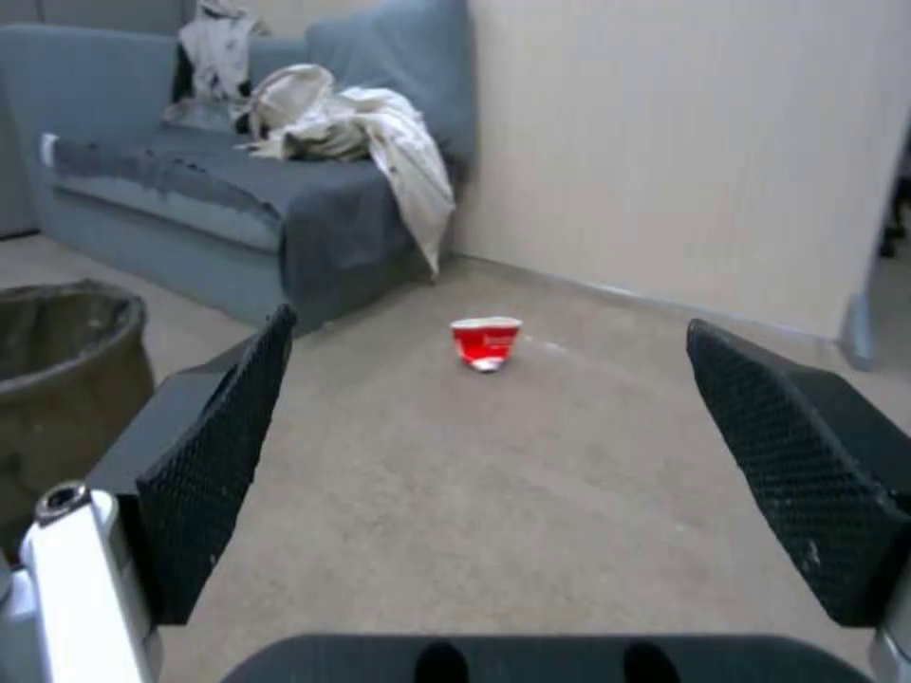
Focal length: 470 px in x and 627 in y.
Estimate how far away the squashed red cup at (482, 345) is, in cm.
107.4
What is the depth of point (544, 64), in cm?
140.0
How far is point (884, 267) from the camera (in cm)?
176.1
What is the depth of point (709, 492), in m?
0.740
